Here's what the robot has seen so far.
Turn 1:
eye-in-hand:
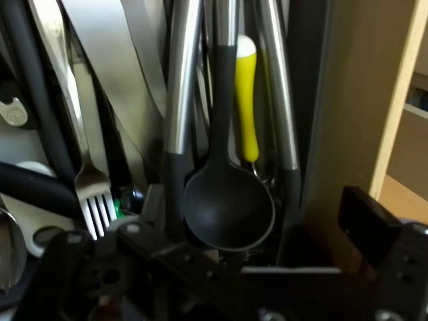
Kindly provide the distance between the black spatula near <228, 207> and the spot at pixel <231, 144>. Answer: 60 millimetres
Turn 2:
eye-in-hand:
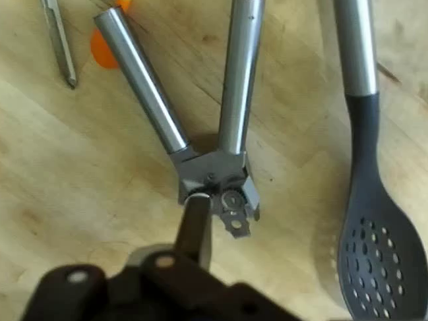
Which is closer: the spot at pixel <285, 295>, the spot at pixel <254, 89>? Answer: The spot at pixel <254, 89> is the nearer one.
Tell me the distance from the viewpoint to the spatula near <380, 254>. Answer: That's 347 millimetres.
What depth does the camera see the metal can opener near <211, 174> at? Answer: The depth is 335 millimetres.
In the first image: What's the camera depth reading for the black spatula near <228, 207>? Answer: The depth is 308 millimetres.
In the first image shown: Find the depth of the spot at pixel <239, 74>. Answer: Roughly 266 millimetres.
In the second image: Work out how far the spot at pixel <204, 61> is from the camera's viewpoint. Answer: The spot at pixel <204, 61> sits about 321 millimetres away.
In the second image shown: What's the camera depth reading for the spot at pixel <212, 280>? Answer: About 105 millimetres from the camera.
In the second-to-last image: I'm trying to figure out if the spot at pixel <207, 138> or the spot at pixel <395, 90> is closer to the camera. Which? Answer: The spot at pixel <395, 90>, it seems.
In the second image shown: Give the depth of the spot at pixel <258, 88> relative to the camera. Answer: It's about 321 millimetres away.
